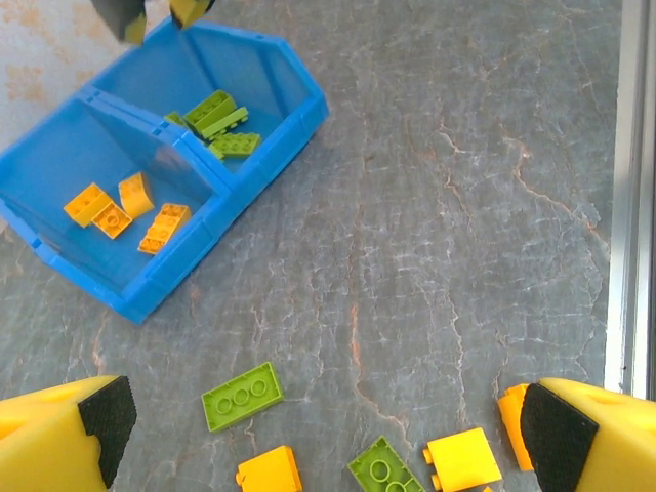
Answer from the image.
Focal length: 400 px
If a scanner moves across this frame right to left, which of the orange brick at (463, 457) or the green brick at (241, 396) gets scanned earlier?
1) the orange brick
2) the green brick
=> 1
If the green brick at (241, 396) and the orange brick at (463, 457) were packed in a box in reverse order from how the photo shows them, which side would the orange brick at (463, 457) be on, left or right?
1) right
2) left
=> 2
